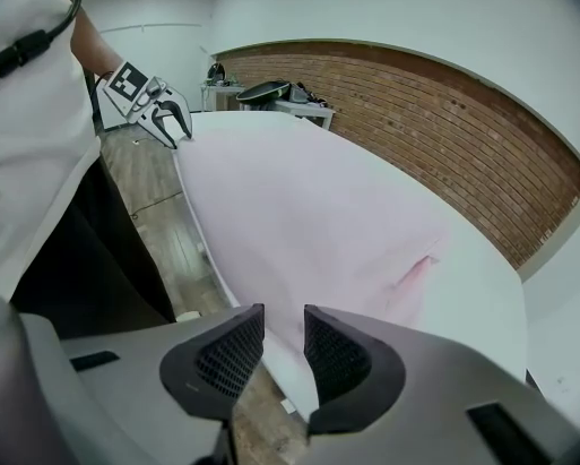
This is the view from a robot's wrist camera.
Along the camera's viewing axis, the spot at pixel (136, 136) is 7 feet out.
Along the camera's viewing axis, the spot at pixel (319, 70) is 4 feet out.
Along the camera's viewing axis, the spot at pixel (403, 151) is 4 feet out.
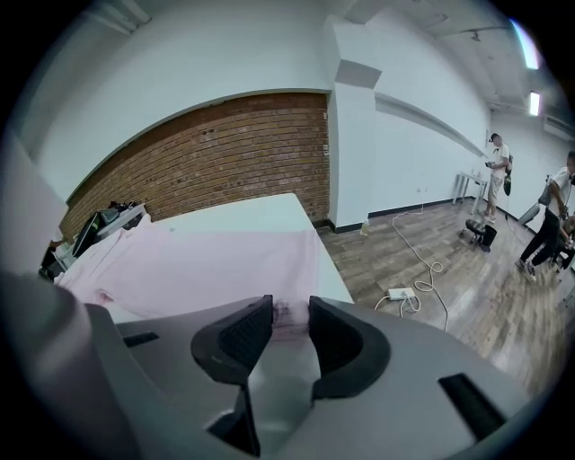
Along the camera's viewing axis, the table at (242, 212) is 1 foot out.
Along the camera's viewing axis, the spot at pixel (372, 234) is 5 feet out.
Along the camera's viewing axis, the spot at pixel (212, 183) is 4 feet out.
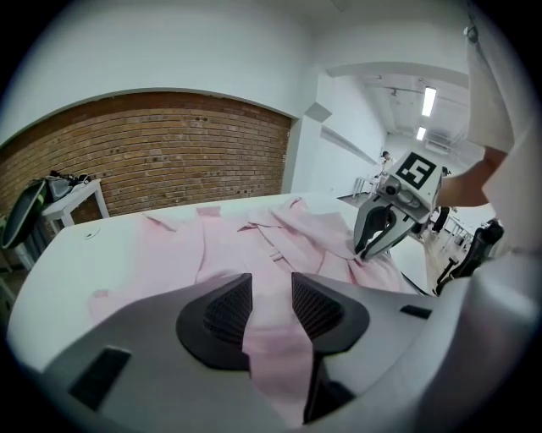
Along the camera's viewing axis, the brick wall at (169, 152) is 3 feet out.
Along the camera's viewing axis, the spot at pixel (372, 182) is 11 feet out.
Along the camera's viewing axis, the spot at pixel (283, 134) is 5 feet out.
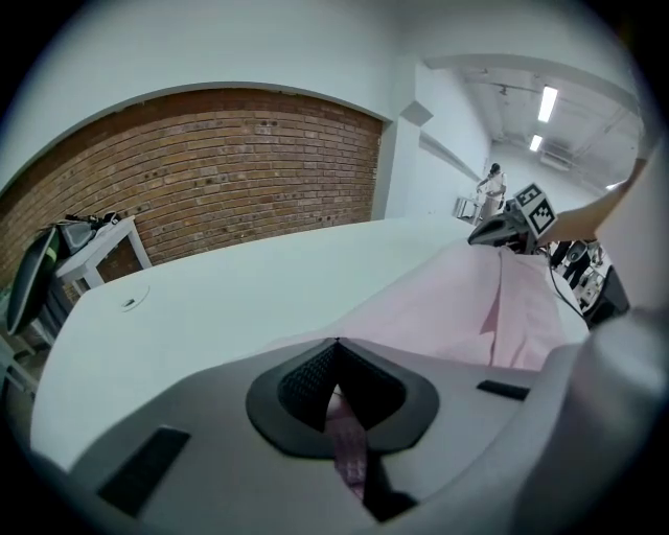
Along the camera's viewing axis, the spot at pixel (415, 198) is 7 feet out.
Along the camera's viewing axis, the spot at pixel (326, 173) is 4 feet out.
Along the camera's viewing axis, the spot at pixel (193, 223) is 3 feet out.
